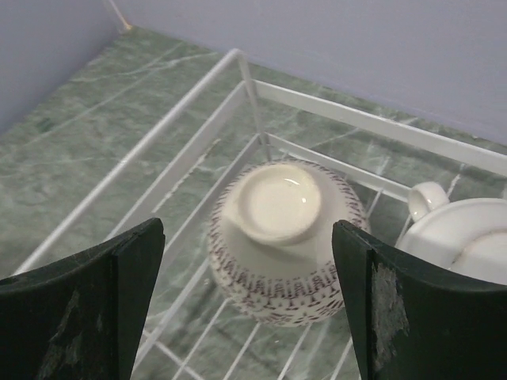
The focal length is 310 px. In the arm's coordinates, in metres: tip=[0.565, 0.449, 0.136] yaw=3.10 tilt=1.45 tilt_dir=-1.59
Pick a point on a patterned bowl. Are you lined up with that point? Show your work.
Patterned bowl: at (273, 217)
Where the gripper would land if lowered straight down: (260, 237)
Offset right in the picture ≈ 0.008 m
Offset up in the picture ≈ 0.011 m
Picture right, in the arm's axes = (cos(yaw), sin(yaw)) = (cos(3.10), sin(3.10)) = (-0.999, 0.042)
Picture up, in the arm's axes = (-sin(yaw), cos(yaw)) = (-0.042, -0.999)
Move = offset right × picture right + offset up × picture up = 0.008 × (-0.999, 0.042) + 0.011 × (-0.042, -0.999) = (-0.008, -0.011) m
New position = tip + move = (0.565, 0.449) + (-0.008, -0.011) = (0.557, 0.438) m
Length of the move = √((-0.008)² + (-0.011)²) = 0.014 m
Lined up (within 0.02 m)? 0.014 < 0.02, so yes
